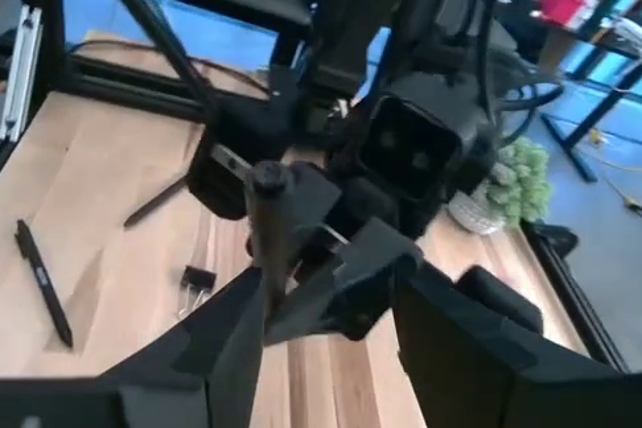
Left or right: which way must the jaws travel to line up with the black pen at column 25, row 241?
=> left
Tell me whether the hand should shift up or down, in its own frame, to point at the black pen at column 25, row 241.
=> down
